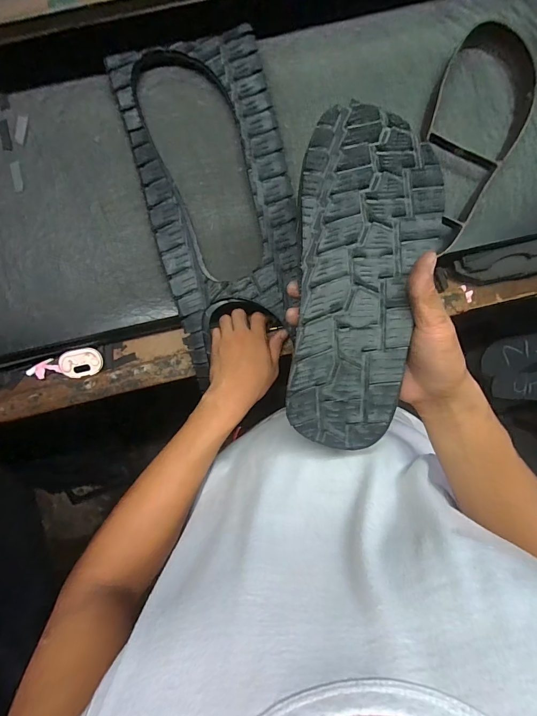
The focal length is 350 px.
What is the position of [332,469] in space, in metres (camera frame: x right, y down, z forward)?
(0.059, 0.102, 0.325)

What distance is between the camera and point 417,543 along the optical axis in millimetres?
224

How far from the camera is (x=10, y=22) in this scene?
0.35 m

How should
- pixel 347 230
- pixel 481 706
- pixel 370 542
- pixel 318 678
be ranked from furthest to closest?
pixel 347 230
pixel 370 542
pixel 318 678
pixel 481 706

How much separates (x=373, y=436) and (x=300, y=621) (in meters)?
0.14

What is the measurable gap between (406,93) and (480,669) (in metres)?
0.58

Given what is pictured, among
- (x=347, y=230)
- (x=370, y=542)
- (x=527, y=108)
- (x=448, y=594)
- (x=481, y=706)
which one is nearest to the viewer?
(x=481, y=706)

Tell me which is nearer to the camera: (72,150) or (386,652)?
(386,652)

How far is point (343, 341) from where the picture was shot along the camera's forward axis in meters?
0.29

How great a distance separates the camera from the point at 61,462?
1.45m

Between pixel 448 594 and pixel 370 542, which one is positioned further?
pixel 370 542

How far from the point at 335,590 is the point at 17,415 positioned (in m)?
0.49

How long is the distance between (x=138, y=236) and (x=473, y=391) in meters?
0.43

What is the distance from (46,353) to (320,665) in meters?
0.50

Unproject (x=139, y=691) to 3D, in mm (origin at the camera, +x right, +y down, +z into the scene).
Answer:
(-65, 167, 176)

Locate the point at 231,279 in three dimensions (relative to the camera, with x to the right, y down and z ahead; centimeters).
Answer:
(-4.9, -10.4, 46.6)

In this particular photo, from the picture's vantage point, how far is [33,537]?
138.2cm

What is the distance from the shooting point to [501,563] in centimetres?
20.5

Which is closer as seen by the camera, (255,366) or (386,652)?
(386,652)

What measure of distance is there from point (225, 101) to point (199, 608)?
53.8cm

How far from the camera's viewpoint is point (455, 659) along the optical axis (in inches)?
6.31

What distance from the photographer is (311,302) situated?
29.1 cm

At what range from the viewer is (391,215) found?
0.28 meters
